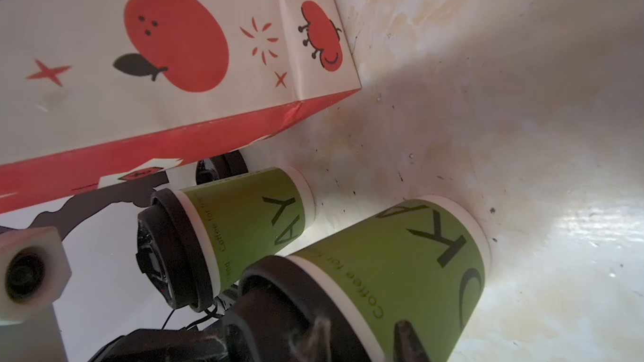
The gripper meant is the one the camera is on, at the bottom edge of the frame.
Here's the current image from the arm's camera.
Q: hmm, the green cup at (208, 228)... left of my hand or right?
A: Should be left.
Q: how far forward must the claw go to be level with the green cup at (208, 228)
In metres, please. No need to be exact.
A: 0.11 metres.
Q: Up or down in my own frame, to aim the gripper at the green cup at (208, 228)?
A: It's down in the gripper's frame.
